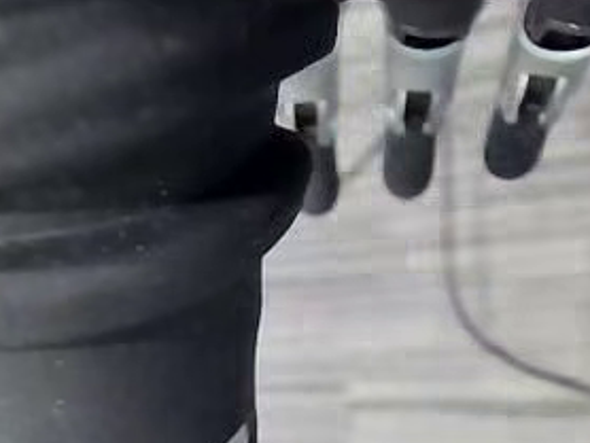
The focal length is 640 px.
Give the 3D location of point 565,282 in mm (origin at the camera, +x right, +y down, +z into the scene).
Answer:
(255, 59, 588)

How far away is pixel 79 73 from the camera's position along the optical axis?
4.8cm

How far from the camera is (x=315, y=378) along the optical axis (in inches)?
27.18

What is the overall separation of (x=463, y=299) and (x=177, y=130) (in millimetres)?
610

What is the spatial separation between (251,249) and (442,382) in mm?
607

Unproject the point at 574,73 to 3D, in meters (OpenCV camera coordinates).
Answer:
(0.070, -0.037, 0.160)

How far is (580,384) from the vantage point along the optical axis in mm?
570

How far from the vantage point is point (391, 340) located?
65.7 cm

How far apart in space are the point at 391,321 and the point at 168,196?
623 millimetres

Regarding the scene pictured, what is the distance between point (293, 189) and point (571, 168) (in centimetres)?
59.8

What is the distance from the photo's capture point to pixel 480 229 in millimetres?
630

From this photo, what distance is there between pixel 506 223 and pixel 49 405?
0.603 meters

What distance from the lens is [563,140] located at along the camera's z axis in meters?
0.605

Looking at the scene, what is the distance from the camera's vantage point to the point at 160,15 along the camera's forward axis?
0.158 ft

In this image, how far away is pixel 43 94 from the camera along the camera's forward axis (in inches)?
1.93

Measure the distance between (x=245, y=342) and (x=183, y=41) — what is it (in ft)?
0.112

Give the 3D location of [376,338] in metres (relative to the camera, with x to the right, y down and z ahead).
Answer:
(0.086, 0.123, 0.665)

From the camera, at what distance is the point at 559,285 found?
591 mm
